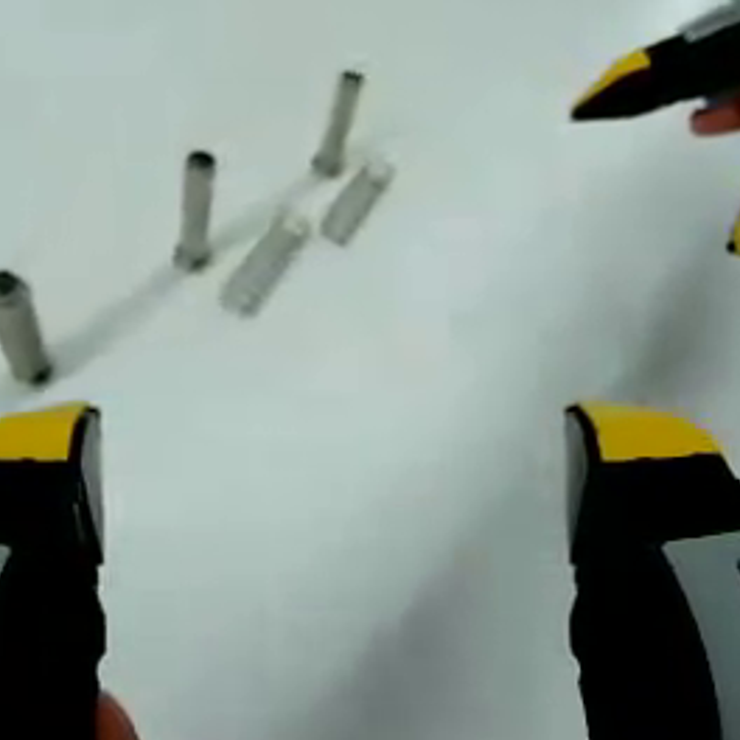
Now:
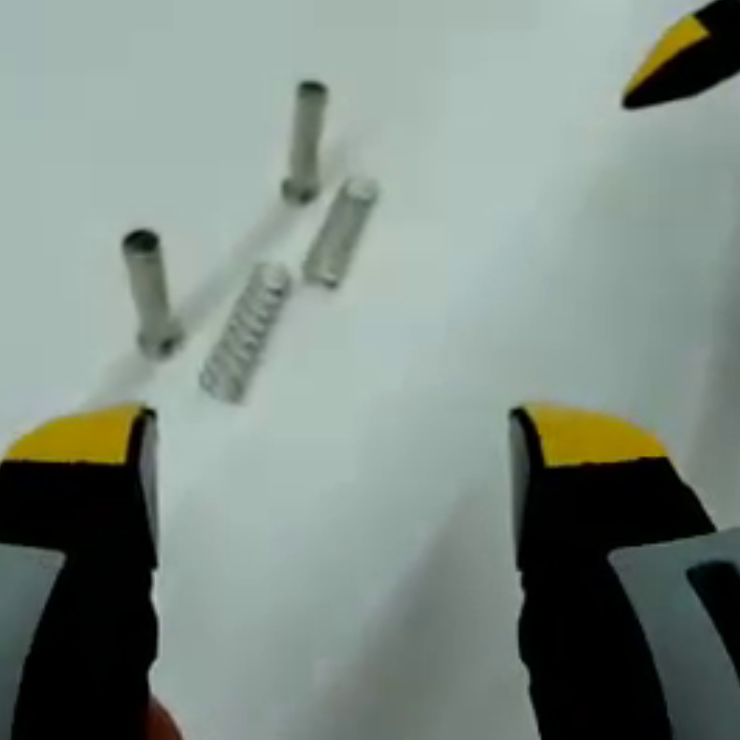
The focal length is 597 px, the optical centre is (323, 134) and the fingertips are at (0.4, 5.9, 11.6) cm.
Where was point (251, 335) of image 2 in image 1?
[267, 272]
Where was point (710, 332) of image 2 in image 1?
[667, 330]
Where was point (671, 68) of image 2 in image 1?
[614, 91]
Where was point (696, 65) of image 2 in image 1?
[638, 91]
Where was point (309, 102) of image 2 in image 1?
[348, 89]
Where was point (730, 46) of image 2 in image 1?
[668, 77]
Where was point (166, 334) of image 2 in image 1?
[200, 253]
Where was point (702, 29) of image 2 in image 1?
[646, 60]
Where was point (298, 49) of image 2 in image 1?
[343, 51]
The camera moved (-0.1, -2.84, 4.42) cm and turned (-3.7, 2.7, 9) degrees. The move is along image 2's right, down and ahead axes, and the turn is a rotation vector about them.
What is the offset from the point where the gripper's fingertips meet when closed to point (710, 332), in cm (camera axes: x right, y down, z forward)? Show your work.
Same point in image 1: (667, 330)
Lens distortion: too large to triangulate
Depth by eye ≈ 22.1 cm
Right of the camera ≈ 17.7 cm
Down from the camera ≈ 9.1 cm
Offset = (right, down, depth) − fingertips = (17.7, 9.1, 22.1) − (0.4, 5.9, 11.6) = (17.3, 3.2, 10.5) cm
Would closing now pinch that exact spot? no
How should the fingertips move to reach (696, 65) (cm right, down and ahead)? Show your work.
Same point in image 1: (638, 91)
Lens distortion: too large to triangulate
Depth by eye ≈ 20.4 cm
Right of the camera ≈ 14.9 cm
Down from the camera ≈ -2.8 cm
Offset = (right, down, depth) − fingertips = (14.9, -2.8, 20.4) − (0.4, 5.9, 11.6) = (14.5, -8.7, 8.8) cm
Would closing now pinch that exact spot? no
